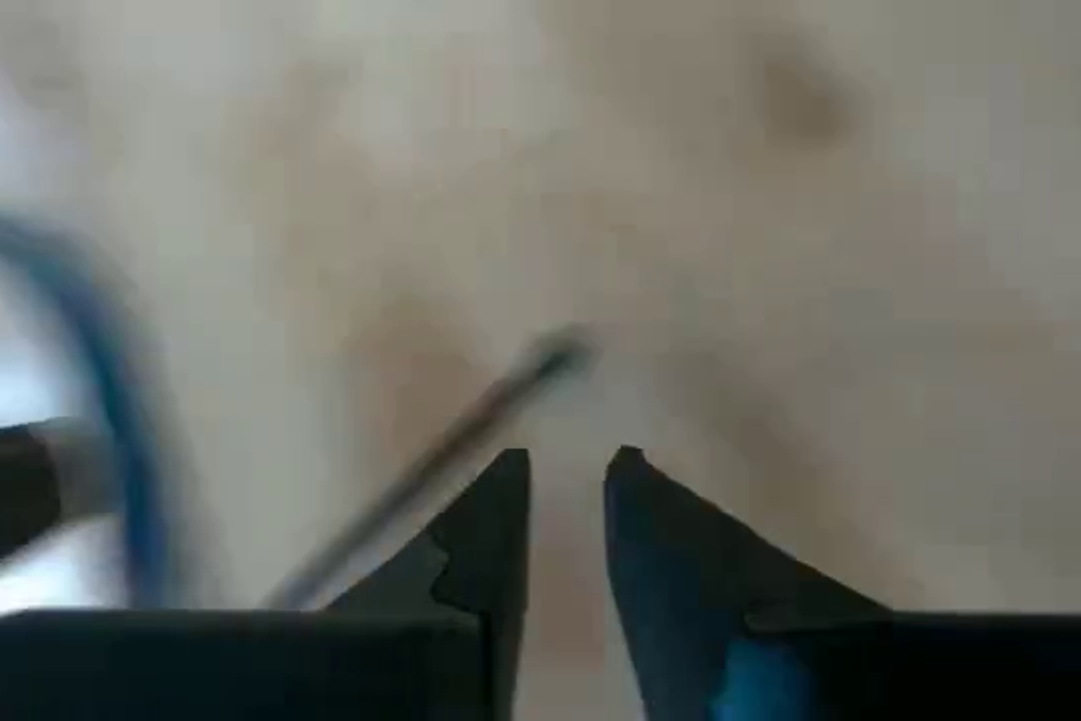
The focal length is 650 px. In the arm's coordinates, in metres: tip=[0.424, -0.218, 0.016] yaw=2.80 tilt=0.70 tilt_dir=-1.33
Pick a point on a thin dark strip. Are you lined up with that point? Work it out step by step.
Thin dark strip: at (467, 433)
Spot straight below the gripper: (613, 483)
Error right in the image ~ -0.034 m
Error up in the image ~ 0.011 m
Image right, in the arm's axes = (cos(yaw), sin(yaw)) = (cos(2.80), sin(2.80)) = (-0.942, 0.335)
Image up, in the arm's axes = (-sin(yaw), cos(yaw)) = (-0.335, -0.942)
Move = error right * image right + error up * image up = -0.034 * (-0.942, 0.335) + 0.011 * (-0.335, -0.942) = (0.028, -0.022) m
New position = tip + move = (0.424, -0.218) + (0.028, -0.022) = (0.452, -0.240) m
Distance to move = sqrt(0.028**2 + (-0.022)**2) = 0.036 m
Lined up (within 0.02 m)? 0.036 >= 0.02, so no
